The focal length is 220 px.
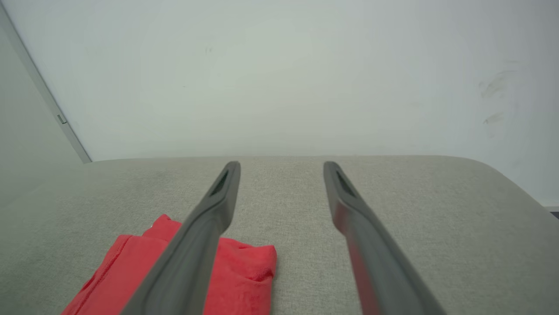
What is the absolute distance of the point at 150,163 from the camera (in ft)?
1.889

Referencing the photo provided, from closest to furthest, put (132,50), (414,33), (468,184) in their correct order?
(468,184) → (414,33) → (132,50)

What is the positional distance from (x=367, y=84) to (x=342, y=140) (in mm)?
171

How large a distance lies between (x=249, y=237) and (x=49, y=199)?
1.648 ft

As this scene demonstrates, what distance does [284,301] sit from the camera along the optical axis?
0.747 feet

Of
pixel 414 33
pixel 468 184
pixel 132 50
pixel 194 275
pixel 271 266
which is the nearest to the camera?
pixel 194 275

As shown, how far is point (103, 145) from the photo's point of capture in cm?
84.5

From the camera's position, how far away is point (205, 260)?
0.218ft

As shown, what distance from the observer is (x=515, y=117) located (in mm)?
535

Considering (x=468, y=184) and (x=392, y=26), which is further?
(x=392, y=26)

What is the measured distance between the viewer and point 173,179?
18.40 inches

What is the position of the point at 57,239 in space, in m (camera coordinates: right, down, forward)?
(-0.369, 0.142, 0.337)

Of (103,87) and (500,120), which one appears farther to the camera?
(103,87)

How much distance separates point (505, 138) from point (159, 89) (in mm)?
1031

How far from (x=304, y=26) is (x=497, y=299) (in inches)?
23.28

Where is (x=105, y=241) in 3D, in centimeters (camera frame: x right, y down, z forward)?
(-27.0, 13.7, 32.5)

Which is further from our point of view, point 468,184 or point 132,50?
point 132,50

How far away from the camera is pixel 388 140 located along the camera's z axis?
0.627 meters

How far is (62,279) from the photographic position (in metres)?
0.274

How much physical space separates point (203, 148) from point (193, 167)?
254 millimetres

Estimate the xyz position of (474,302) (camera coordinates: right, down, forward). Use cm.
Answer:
(20.2, 15.3, 20.6)

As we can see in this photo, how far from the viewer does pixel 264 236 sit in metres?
0.301

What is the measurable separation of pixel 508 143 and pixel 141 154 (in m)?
1.204
